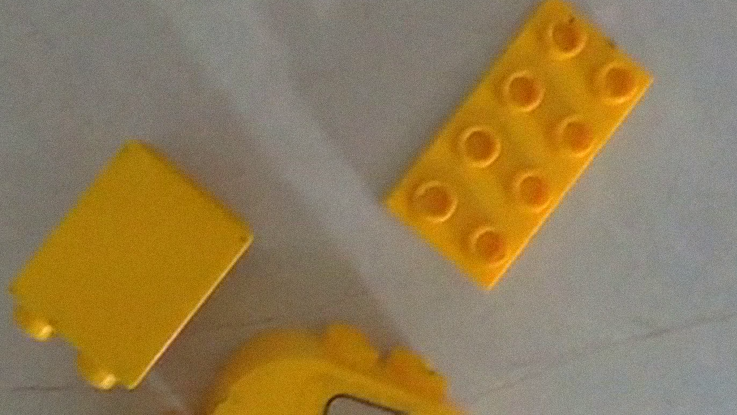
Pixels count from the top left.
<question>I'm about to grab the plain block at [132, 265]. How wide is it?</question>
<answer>39 mm</answer>
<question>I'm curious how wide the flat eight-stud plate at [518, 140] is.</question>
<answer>32 mm</answer>
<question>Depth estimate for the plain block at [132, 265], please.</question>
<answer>164 mm</answer>
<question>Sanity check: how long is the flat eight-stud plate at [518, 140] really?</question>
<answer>63 mm</answer>
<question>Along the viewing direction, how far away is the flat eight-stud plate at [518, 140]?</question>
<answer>193 mm</answer>
